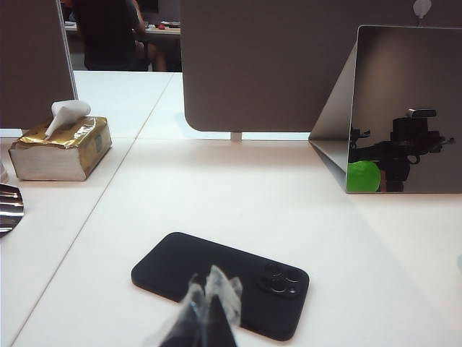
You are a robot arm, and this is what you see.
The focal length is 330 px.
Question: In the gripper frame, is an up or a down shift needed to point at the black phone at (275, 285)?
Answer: down

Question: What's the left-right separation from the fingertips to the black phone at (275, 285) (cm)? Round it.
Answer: right: 4

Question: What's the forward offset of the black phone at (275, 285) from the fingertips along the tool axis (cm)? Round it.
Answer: 15

